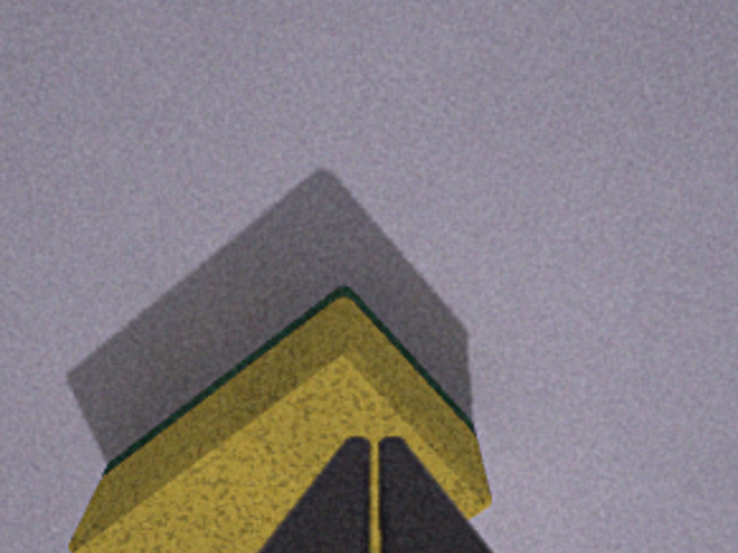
- Say the depth of point (290,145).
- 0.181 m
- Which has the larger depth value, point (465,346) or the sponge at (262,457)?
- point (465,346)
- What's the range from the camera to point (615,389)?
- 0.207 m
